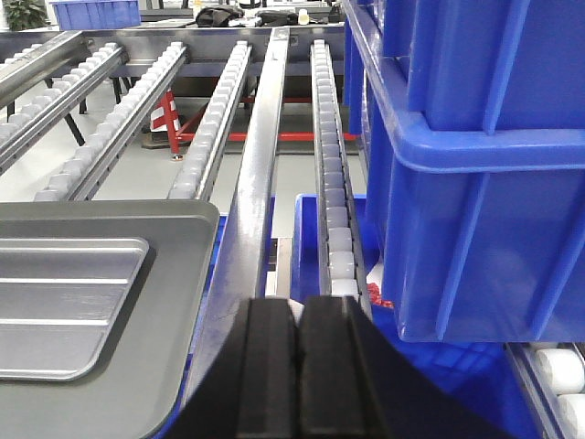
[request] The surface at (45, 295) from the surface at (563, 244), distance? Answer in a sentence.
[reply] The estimated distance from the surface at (563, 244) to the surface at (45, 295) is 37.9 cm.
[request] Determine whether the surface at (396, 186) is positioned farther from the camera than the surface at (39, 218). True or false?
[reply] false
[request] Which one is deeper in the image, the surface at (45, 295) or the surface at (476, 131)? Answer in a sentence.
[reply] When the surface at (476, 131) and the surface at (45, 295) are compared by camera distance, the farther is the surface at (45, 295).
